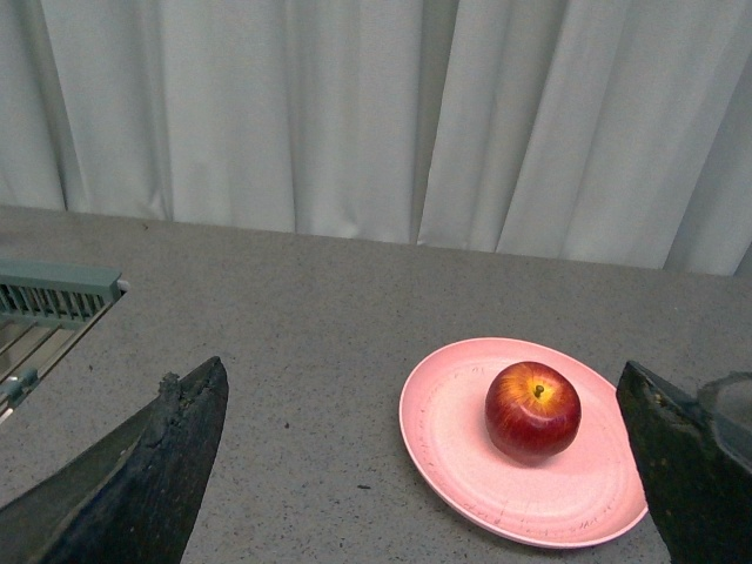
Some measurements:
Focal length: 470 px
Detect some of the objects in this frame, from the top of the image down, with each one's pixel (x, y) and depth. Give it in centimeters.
- gray dish rack: [46, 308]; 65.5 cm
- red apple: [534, 413]; 38.1 cm
- pink plate: [589, 494]; 38.6 cm

